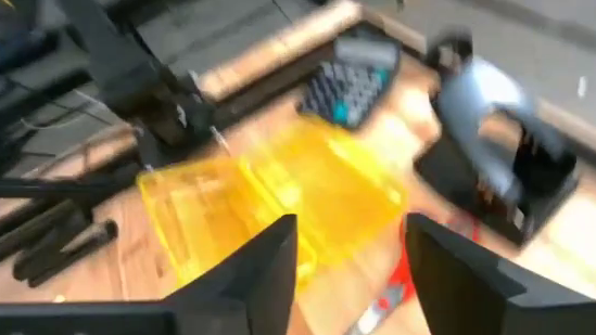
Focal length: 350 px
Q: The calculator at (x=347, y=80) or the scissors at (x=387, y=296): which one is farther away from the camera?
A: The calculator.
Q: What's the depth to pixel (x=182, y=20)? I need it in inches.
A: 121.8 in.
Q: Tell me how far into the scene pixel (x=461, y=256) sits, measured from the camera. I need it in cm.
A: 7.2 cm.
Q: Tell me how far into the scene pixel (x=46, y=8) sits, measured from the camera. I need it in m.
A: 0.934 m.
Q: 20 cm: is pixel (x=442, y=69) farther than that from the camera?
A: Yep.
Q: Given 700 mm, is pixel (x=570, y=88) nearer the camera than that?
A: Nope.
